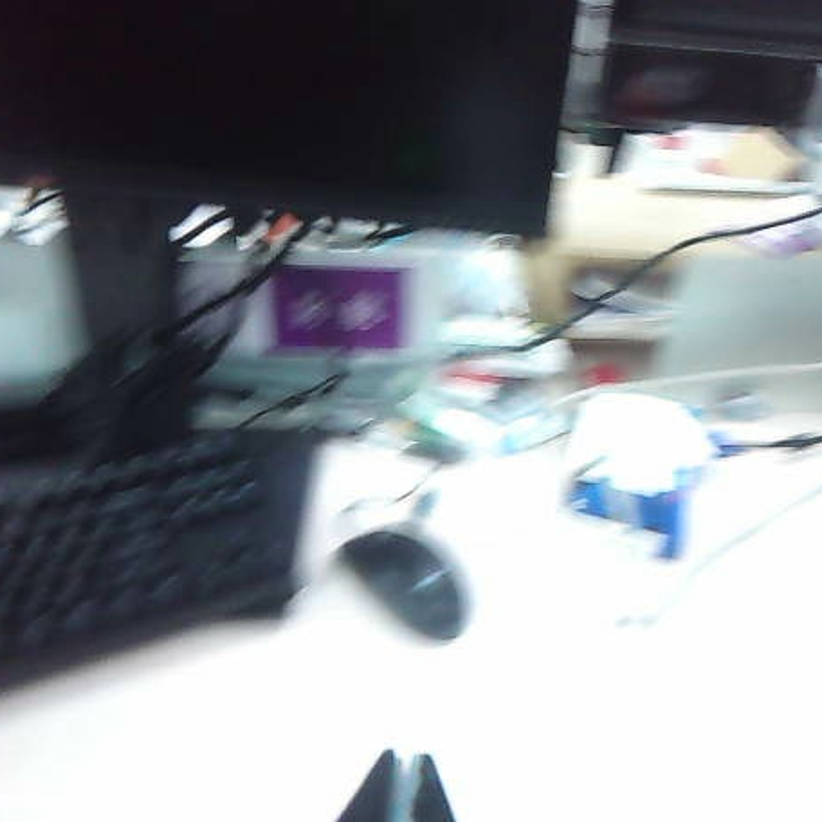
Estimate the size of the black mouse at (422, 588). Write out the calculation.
True span ≈ 9.5 cm
Endpoints: (369, 532), (463, 630)
Span in pixels = √((463 − 369)² + (630 − 532)²) = 136 px
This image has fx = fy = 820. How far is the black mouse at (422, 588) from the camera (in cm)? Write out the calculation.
Depth = focal length × true span / span in pixels = 820 × 9.5 / 136 = 57.3 cm
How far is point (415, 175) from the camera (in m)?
0.43
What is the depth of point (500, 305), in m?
0.78
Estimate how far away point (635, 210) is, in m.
0.82
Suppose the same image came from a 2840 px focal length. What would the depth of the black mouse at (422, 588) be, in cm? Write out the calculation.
Depth = focal length × true span / span in pixels = 2840 × 9.5 / 136 = 198.4 cm
